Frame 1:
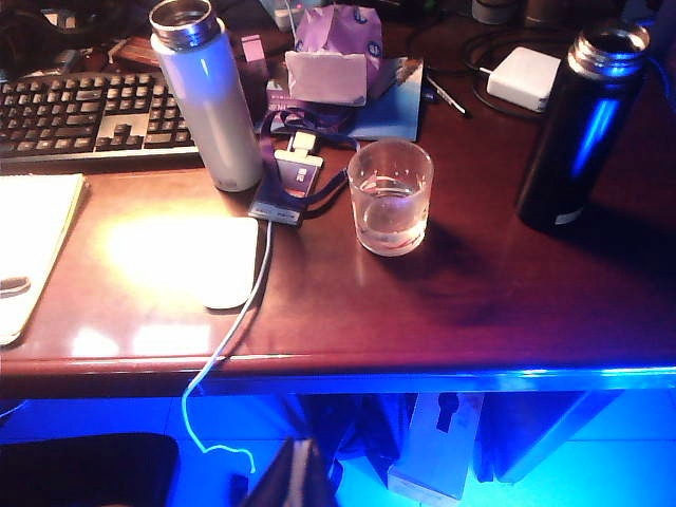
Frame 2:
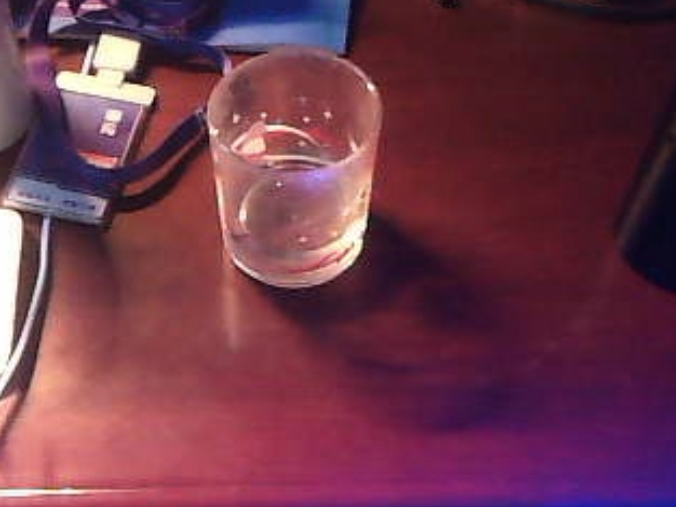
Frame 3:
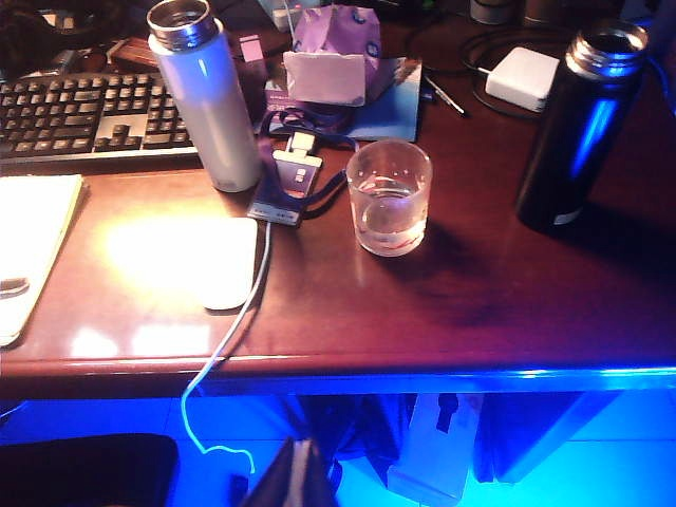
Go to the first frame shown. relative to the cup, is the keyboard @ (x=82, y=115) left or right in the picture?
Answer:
left
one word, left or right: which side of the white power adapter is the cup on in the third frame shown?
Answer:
left
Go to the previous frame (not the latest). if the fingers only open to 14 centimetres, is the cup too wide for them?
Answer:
no
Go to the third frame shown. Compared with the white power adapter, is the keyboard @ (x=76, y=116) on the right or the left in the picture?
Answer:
left
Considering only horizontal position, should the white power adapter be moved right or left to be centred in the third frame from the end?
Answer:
left
